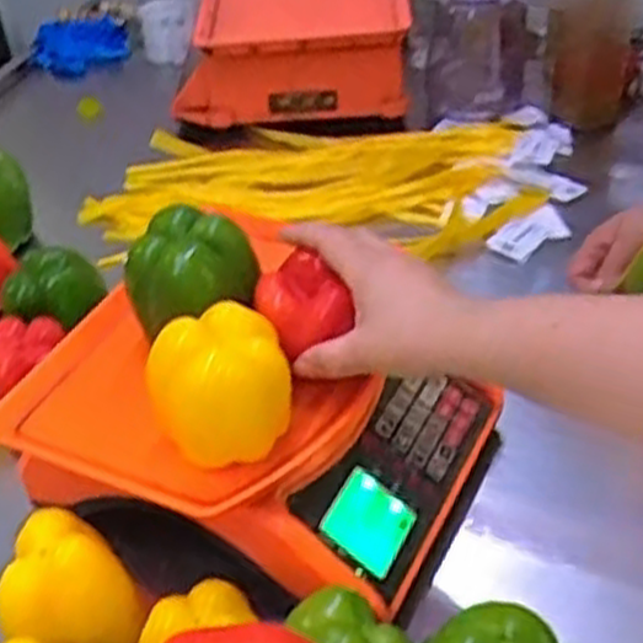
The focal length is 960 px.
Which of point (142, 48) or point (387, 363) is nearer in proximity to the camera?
point (387, 363)

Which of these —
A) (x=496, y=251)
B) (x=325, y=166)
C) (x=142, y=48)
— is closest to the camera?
(x=496, y=251)

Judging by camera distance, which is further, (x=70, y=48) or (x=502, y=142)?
(x=70, y=48)

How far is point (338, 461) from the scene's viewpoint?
2.131 feet

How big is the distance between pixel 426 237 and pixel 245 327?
0.46 meters

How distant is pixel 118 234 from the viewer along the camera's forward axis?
42.72 inches

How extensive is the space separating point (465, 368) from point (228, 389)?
0.13 meters

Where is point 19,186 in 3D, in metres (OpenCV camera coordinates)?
(-0.324, -0.145, 1.027)

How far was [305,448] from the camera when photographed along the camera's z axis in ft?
2.02

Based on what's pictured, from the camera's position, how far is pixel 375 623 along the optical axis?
0.54 meters

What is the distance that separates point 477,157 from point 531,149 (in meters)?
0.07

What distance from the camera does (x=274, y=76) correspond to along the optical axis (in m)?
1.16

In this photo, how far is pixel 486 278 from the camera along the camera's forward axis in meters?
0.96

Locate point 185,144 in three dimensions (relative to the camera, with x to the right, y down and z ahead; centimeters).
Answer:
(-16.4, -21.2, 116.1)

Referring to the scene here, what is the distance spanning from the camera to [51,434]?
0.62 meters

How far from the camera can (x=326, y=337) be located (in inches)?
23.60

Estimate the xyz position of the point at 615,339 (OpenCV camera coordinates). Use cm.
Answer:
(14.0, 0.9, 46.2)

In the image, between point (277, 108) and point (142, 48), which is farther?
point (142, 48)

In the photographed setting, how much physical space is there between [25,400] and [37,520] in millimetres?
87

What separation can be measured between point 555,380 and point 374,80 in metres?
0.82

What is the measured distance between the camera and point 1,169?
1.02 metres

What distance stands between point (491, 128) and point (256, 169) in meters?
0.29

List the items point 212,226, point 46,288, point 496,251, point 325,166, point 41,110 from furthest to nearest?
point 41,110 > point 325,166 > point 496,251 > point 46,288 > point 212,226
